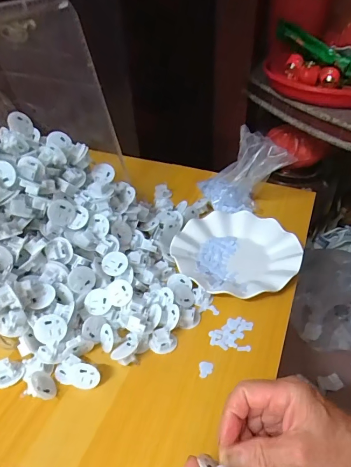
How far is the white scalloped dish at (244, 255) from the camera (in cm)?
54.3
